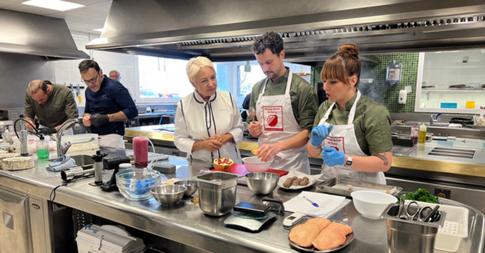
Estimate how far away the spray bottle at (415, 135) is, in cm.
371.5
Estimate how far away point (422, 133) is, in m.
3.689
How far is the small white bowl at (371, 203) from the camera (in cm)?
144.2
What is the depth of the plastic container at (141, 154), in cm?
238.9
